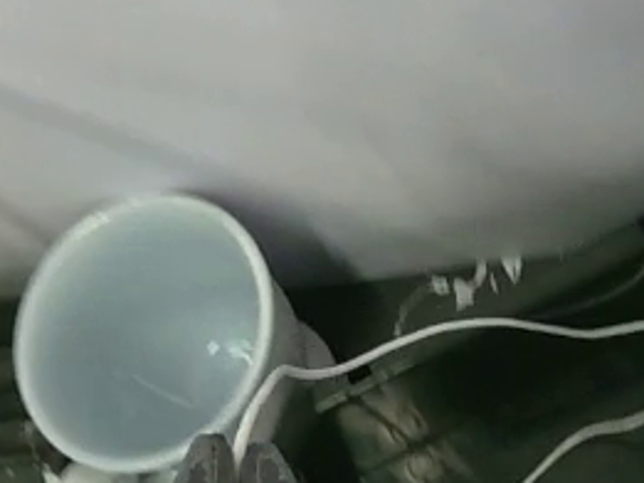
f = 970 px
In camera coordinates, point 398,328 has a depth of 36 centimetres.
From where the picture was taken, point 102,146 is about 27 centimetres away.
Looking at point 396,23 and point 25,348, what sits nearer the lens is point 396,23.
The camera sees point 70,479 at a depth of 28 centimetres.
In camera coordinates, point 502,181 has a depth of 30 centimetres.
